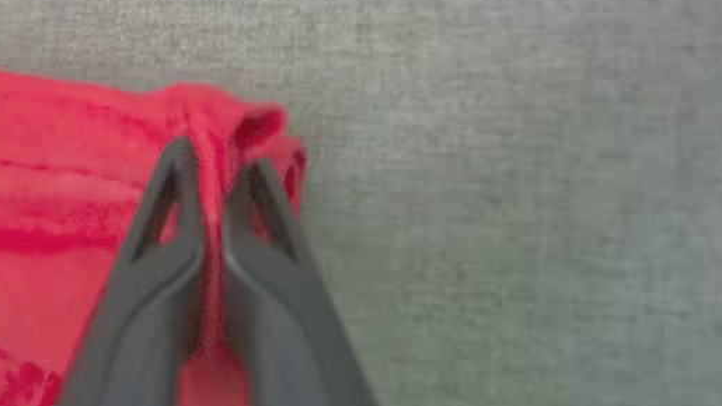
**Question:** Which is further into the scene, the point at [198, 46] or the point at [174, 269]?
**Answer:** The point at [198, 46]

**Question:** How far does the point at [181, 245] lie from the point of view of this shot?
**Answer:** 83 millimetres

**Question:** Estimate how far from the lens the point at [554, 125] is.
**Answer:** 135 millimetres

